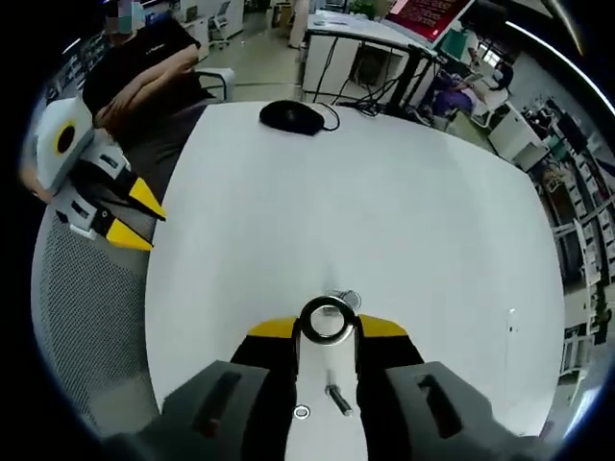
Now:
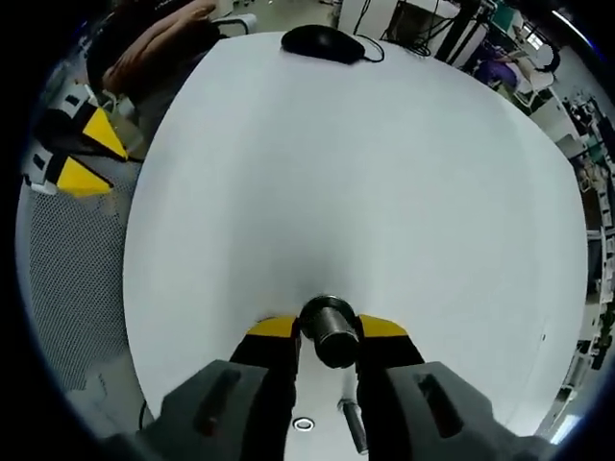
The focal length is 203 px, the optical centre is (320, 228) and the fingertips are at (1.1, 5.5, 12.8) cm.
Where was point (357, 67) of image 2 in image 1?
[318, 137]
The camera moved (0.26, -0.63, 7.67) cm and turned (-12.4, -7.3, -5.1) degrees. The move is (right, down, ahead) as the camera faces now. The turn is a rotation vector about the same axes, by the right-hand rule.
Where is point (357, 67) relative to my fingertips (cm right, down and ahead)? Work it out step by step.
In image 1: (318, 137)
Lens distortion: too large to triangulate
Depth ~ 19.1 cm
Right of the camera ~ 4.7 cm
Down from the camera ~ -20.1 cm
Offset = (right, down, depth) - fingertips = (4.7, -20.1, 19.1) - (1.1, 5.5, 12.8) = (3.6, -25.6, 6.3) cm
Would the fingertips close on that exact spot? no
